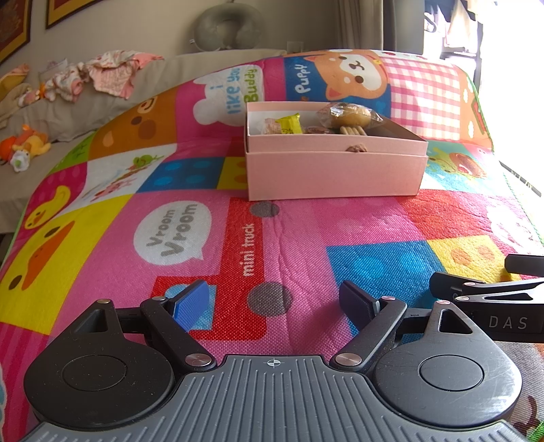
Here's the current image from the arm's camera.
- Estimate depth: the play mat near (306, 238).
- Estimated at 20.7 centimeters.
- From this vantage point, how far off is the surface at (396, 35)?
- Roughly 59.9 centimeters.
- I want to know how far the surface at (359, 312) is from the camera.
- Close to 10.9 centimeters.
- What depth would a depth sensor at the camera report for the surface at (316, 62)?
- I'd say 40.1 centimeters.
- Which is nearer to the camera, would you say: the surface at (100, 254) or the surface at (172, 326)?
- The surface at (172, 326) is in front.
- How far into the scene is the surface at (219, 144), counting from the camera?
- Looks like 38.7 centimeters.
